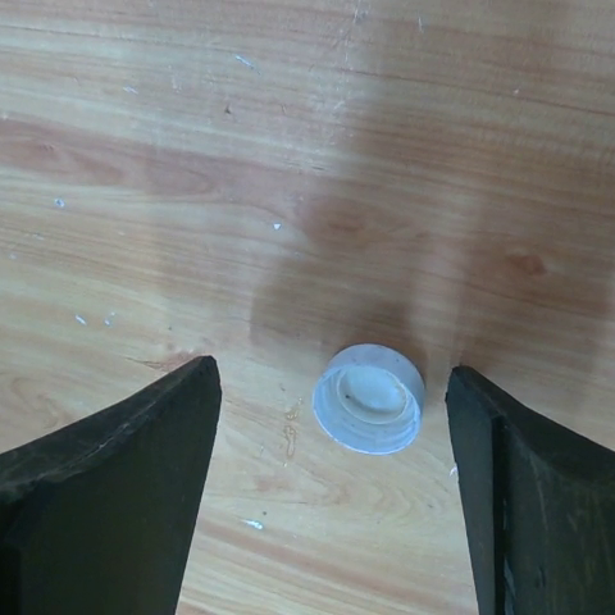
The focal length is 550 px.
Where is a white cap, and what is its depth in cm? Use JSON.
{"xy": [368, 391], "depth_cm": 15.8}
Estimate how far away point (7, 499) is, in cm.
6.1
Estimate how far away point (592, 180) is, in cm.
11.9
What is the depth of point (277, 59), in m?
0.12
